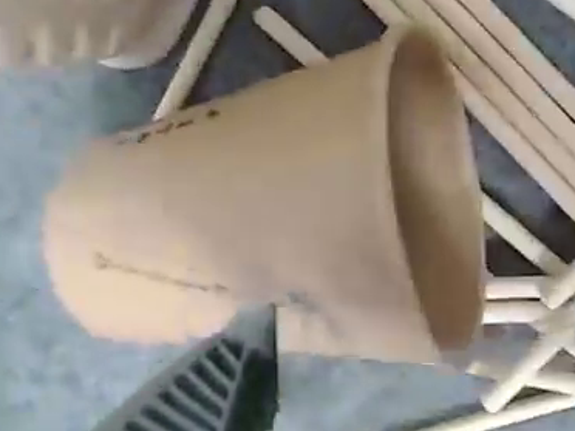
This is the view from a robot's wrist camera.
How far would I have to move to get from the point at [25, 320] to the point at [28, 102] in a straight line? Answer in millimeters. -> Around 70 millimetres.
What depth does the camera see the point at [568, 334] at? Answer in millimeters. -> 183 millimetres.
Checking: how far is the point at [25, 320] from my camera right now? Answer in millimeters. -> 229 millimetres, roughly.
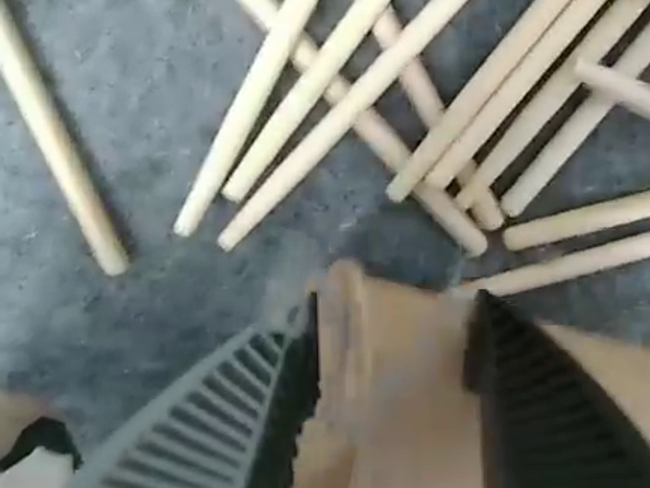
How far would I have to move to get from the point at [552, 23] to the point at [640, 18] in a straight line? Answer in millimeters. -> Around 20 millimetres.
What depth does the camera see the point at [513, 363] at? Answer in millimeters. -> 112 millimetres.
Checking: how far is the point at [640, 18] from my camera right now? Answer in millimeters. -> 141 millimetres, roughly.
